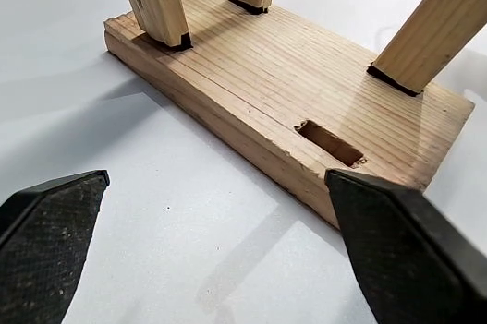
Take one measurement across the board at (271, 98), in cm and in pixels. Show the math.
Actual size ≈ 24.2 cm
Opposite edges: (110, 19), (432, 178)
Size in the image = √((432 - 110)² + (178 - 19)²) = 359 px
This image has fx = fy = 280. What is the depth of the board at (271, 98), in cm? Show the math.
Distance = focal length · actual size / size in the image = 280 · 24.2 / 359 = 18.9 cm
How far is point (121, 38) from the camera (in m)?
0.21
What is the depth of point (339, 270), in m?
0.14
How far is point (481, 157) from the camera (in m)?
0.19
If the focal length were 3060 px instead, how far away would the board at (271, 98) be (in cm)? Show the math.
Distance = focal length · actual size / size in the image = 3060 · 24.2 / 359 = 206.3 cm
